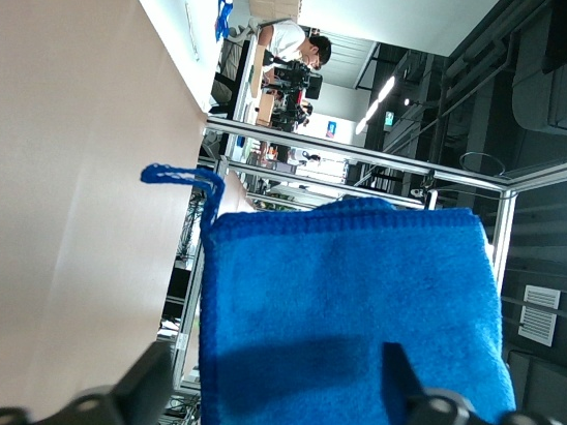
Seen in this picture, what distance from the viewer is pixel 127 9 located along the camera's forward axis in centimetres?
71.9

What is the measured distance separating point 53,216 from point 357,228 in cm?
60.1

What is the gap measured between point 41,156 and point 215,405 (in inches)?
21.53

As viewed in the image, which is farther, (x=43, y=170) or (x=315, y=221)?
(x=43, y=170)

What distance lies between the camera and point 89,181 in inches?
27.74

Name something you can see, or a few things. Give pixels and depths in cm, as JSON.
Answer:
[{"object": "towel", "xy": [351, 327], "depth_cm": 14.6}]

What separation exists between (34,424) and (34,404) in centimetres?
69.2

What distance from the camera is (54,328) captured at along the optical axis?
2.225 ft

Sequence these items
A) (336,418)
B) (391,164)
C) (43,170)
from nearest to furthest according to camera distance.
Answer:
(336,418) → (43,170) → (391,164)

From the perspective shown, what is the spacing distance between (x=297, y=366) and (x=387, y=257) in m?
0.052

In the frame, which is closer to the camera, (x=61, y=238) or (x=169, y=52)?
(x=61, y=238)

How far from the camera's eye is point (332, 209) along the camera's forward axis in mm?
154

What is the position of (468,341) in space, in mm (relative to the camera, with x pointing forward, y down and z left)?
(145, 48, -69)

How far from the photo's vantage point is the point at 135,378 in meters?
0.125

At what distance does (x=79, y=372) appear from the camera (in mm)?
787

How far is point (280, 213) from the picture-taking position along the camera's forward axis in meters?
0.150

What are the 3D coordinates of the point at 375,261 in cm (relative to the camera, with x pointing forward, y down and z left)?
(15.0, 1.8, -3.5)

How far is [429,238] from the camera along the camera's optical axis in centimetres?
15.2
